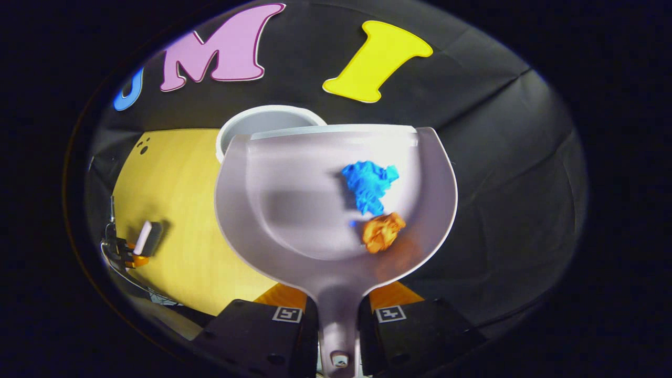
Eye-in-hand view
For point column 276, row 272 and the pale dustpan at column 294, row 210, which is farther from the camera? The pale dustpan at column 294, row 210 is the farther one.
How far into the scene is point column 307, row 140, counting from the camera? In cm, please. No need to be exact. I'd estimate 15 centimeters.
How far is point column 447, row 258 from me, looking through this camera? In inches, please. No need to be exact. Depth: 21 inches.
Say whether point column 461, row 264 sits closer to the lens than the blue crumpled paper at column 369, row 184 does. Nope
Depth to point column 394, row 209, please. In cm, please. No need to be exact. Depth: 14 centimeters.
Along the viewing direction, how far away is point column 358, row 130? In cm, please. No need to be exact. Looks like 15 centimeters.
